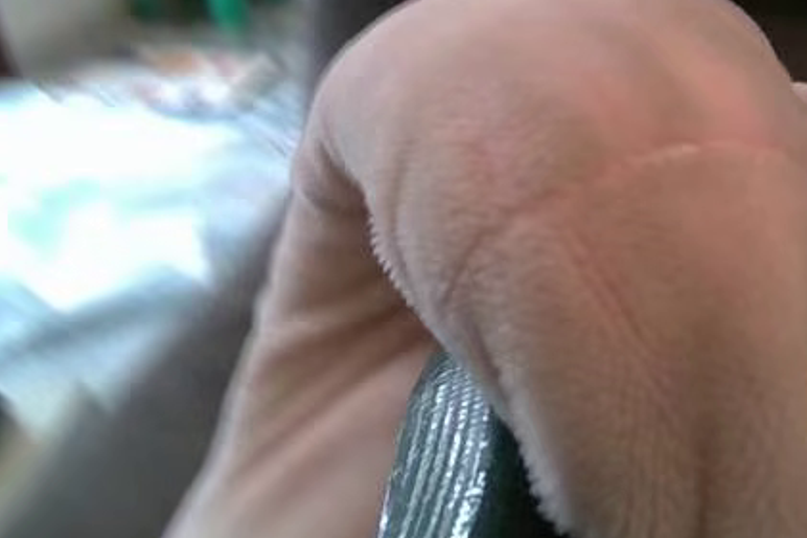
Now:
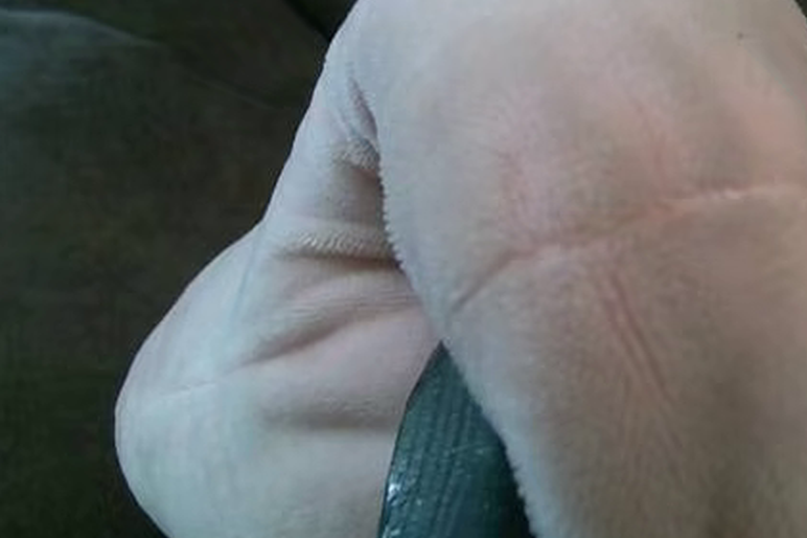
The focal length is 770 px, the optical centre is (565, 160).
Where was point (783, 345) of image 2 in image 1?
moved
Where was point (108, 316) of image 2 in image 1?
out of view
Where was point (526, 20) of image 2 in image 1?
moved
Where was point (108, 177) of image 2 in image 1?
hidden
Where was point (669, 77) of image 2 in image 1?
moved
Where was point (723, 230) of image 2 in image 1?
moved
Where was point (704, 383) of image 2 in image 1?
moved
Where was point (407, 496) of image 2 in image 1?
on the gripper
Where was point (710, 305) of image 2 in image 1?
moved
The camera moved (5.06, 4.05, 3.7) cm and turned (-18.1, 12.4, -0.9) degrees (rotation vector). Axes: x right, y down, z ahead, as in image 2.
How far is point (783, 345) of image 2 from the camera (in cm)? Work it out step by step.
Same point in image 1: it moved, so can't triangulate
Estimated depth ≈ 5.8 cm
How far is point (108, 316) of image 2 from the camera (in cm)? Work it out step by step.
Same point in image 1: out of view, so can't triangulate
Estimated depth ≈ 31.3 cm
